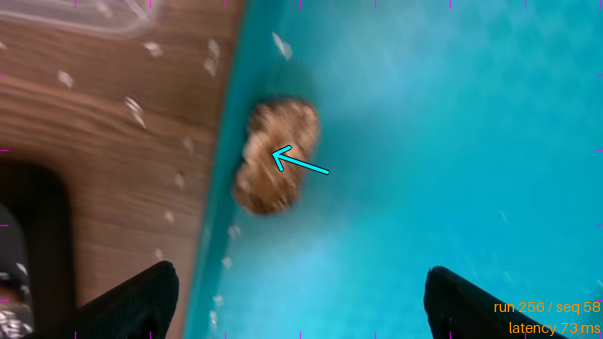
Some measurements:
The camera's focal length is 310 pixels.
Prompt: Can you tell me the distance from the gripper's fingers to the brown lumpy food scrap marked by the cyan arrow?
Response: 77 mm.

